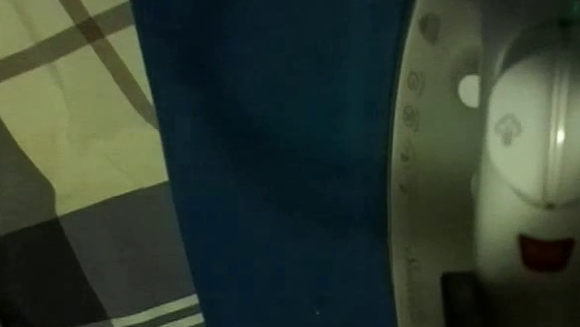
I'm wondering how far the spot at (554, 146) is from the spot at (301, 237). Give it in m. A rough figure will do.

They're about 0.20 m apart.

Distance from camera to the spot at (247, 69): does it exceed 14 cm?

Yes

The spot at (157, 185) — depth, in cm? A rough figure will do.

I'd say 36 cm.

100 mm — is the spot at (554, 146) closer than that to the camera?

No

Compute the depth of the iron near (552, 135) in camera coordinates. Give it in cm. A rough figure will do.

14 cm from the camera.

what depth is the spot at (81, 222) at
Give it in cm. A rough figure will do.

About 39 cm from the camera.

